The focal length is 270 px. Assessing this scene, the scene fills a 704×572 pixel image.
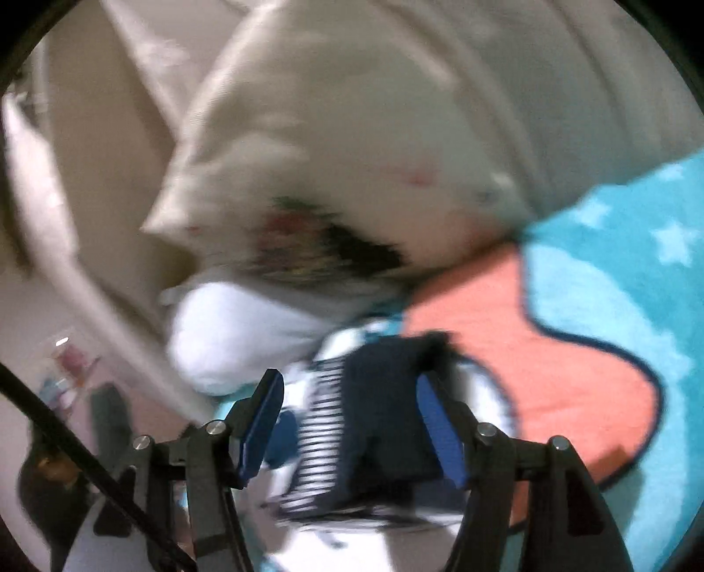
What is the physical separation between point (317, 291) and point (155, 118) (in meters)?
0.437

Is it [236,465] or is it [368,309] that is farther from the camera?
[368,309]

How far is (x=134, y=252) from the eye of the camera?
1.217 feet

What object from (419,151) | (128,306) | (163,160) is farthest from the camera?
(128,306)

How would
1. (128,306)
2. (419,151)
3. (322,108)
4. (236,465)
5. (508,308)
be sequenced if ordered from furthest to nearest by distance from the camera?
(128,306) → (508,308) → (419,151) → (322,108) → (236,465)

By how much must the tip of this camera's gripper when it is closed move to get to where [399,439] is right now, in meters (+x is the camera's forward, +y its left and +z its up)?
(0.031, -0.033, -0.053)

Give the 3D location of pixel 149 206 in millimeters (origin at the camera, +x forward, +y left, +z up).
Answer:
(356, 347, 170)

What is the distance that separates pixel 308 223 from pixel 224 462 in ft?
0.613

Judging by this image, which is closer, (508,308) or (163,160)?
(508,308)

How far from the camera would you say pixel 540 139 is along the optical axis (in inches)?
7.04

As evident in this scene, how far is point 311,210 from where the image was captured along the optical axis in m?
0.202

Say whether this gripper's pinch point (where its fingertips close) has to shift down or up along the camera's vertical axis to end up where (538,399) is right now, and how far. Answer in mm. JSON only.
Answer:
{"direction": "down", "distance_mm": 30}

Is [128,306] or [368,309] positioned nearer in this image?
[368,309]

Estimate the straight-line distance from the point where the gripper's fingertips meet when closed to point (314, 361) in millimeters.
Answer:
254

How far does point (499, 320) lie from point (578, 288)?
7.9 centimetres

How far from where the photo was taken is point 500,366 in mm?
183

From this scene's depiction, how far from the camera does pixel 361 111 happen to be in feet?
0.465

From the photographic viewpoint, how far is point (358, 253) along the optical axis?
24.2 cm

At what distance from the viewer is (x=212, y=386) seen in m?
0.402

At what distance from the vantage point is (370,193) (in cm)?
18.9

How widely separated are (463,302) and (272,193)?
201 millimetres

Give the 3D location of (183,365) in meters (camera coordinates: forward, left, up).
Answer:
(0.423, 0.304, -0.114)

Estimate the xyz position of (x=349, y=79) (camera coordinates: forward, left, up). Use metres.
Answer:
(0.124, 0.000, 0.137)

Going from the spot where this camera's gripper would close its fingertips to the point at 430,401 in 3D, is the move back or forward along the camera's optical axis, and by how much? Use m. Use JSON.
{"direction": "back", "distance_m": 0.027}

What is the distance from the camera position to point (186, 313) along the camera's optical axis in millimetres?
383

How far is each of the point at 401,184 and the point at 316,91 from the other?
0.091 meters

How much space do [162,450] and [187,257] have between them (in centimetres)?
48.8
